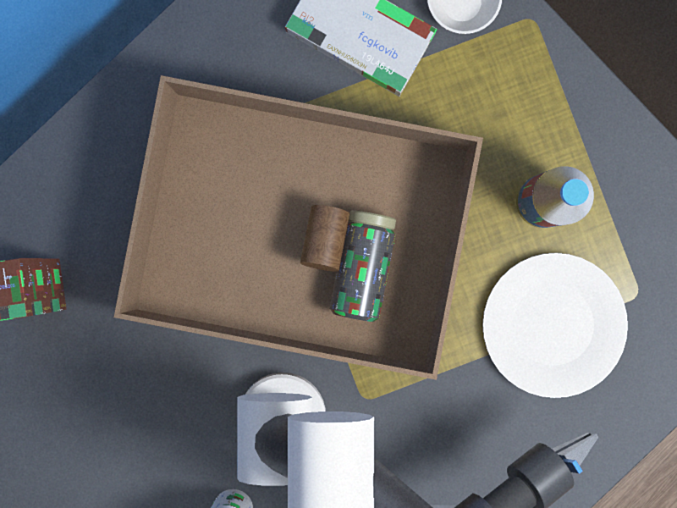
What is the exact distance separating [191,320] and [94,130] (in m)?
0.283

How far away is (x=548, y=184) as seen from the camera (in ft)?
4.407

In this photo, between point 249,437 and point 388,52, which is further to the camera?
point 388,52

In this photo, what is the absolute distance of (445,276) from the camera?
1464 millimetres

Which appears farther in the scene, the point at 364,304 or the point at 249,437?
the point at 364,304

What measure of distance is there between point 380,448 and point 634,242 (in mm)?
433

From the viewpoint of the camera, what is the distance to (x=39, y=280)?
1.393 meters

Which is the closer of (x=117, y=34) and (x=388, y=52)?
(x=388, y=52)

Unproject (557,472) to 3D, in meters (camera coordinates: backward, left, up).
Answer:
(-1.287, -0.247, -0.246)

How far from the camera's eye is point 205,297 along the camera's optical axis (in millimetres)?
1505

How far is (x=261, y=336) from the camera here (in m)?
1.454

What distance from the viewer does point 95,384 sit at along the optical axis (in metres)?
1.509

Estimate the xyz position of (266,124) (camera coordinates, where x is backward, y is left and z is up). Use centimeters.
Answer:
(-150.6, 9.4, 17.0)

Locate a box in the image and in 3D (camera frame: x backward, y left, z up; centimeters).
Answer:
(30, 287), at (-135.1, 36.4, -4.0)

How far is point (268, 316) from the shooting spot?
1.505 m

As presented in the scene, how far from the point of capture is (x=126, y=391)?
4.950 ft

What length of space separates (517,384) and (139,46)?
26.33 inches

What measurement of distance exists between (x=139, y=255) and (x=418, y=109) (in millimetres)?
412
